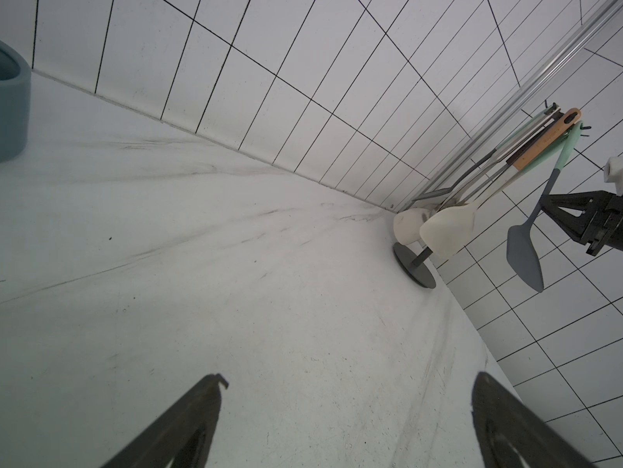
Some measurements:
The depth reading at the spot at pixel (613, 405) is 48.1 cm.
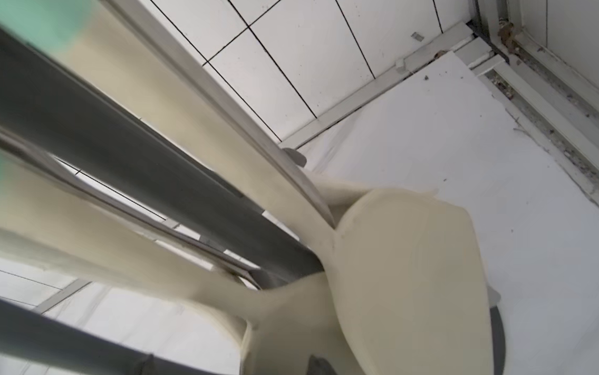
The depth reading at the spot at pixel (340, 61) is 39.0 cm.
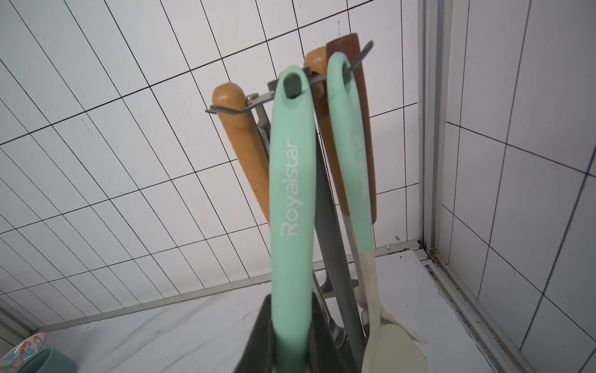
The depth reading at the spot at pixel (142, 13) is 31.6 cm.
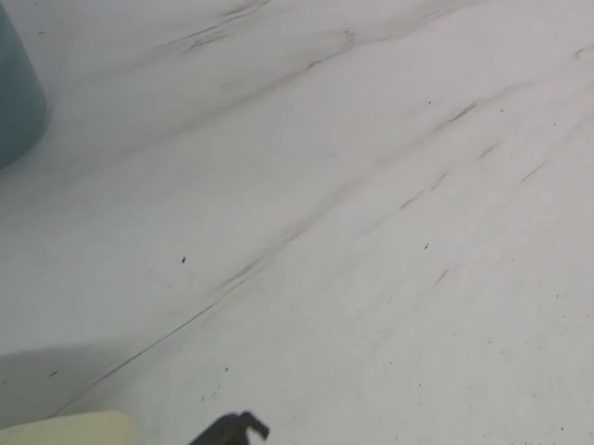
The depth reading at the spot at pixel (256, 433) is 31.1 cm.
